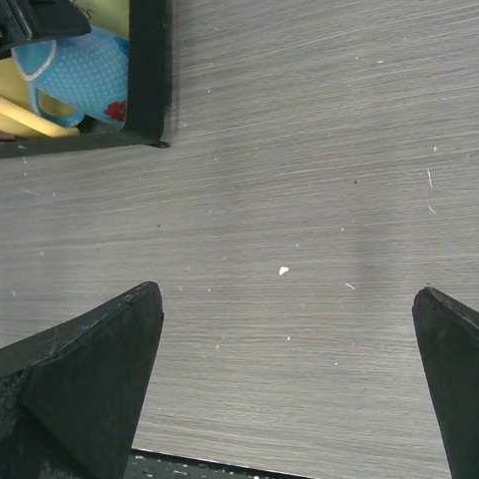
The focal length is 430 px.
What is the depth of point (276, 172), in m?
0.408
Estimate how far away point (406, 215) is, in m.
0.365
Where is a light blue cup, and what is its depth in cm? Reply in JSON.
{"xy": [72, 67], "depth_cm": 34.9}
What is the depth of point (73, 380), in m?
0.090
